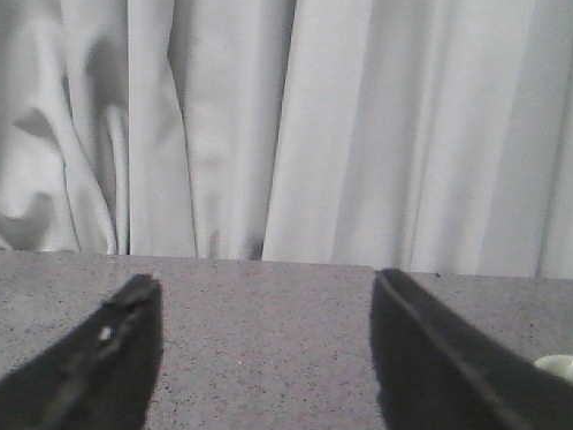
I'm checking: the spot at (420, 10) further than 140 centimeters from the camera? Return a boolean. false
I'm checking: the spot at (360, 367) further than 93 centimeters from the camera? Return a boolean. false
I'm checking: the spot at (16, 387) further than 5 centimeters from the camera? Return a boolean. true
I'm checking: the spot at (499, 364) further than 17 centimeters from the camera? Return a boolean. false
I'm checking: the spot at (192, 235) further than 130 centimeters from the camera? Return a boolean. false
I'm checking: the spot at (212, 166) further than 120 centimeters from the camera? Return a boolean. false
